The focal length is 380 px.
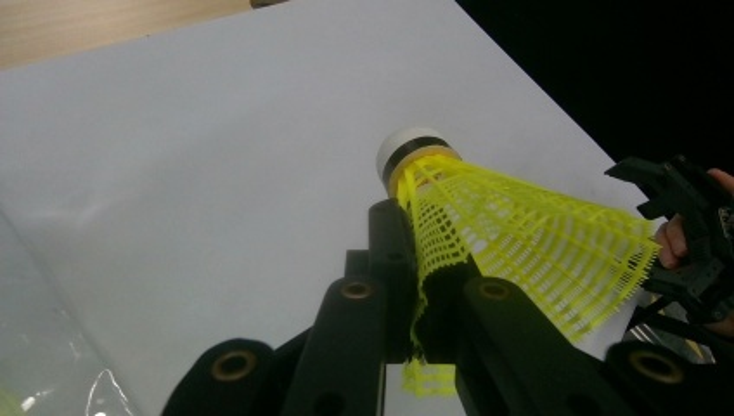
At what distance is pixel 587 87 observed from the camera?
2.655 ft

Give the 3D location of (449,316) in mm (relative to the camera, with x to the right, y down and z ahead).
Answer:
(17, 23, 79)

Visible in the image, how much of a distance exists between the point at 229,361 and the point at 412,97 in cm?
39.4

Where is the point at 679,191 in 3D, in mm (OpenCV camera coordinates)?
(268, -14, 320)

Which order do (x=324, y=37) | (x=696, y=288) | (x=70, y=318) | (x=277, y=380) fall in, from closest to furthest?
(x=277, y=380)
(x=70, y=318)
(x=696, y=288)
(x=324, y=37)

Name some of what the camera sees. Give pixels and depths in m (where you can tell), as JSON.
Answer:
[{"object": "bag", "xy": [44, 345], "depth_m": 0.214}, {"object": "shuttlecock", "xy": [520, 234]}]

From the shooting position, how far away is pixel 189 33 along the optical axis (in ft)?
1.128

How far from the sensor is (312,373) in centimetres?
5.3

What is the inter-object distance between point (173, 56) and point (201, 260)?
0.189 meters

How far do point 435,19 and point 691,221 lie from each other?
368 millimetres

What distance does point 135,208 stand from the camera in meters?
0.263

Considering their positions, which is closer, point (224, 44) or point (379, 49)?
point (224, 44)

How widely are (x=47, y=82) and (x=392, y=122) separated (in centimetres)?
28.7

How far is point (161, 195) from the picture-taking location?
0.274 metres

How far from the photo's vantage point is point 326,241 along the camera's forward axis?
0.306 metres

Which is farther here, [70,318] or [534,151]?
[534,151]

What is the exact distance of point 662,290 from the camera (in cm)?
28.1

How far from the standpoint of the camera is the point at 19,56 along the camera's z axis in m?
0.299
